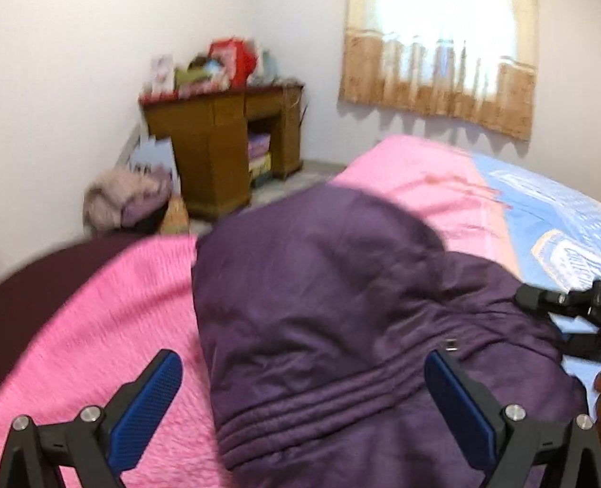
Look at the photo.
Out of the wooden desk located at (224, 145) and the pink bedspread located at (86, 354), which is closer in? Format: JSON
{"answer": "pink bedspread"}
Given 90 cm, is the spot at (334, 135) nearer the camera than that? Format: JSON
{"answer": false}
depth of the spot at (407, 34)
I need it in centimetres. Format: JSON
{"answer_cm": 152.8}
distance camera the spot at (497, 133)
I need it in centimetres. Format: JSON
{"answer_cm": 164.4}
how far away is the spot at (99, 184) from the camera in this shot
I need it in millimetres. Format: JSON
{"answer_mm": 1173}
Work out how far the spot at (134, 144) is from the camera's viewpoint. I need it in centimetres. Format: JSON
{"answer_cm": 144.5}
